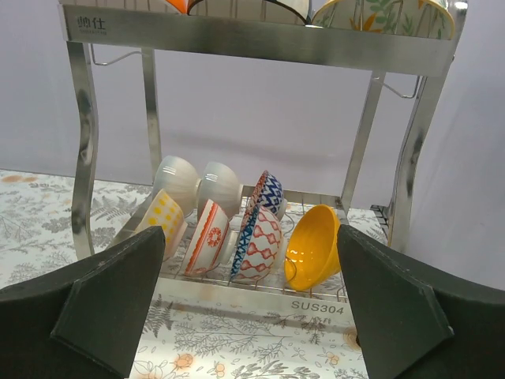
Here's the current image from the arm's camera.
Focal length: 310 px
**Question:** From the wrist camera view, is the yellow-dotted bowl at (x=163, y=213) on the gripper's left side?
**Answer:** yes

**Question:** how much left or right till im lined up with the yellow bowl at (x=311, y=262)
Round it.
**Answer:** right: 9 cm

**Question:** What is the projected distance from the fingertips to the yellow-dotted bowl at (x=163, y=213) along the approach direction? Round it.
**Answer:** around 17 cm

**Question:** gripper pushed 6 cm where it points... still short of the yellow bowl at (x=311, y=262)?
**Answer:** yes

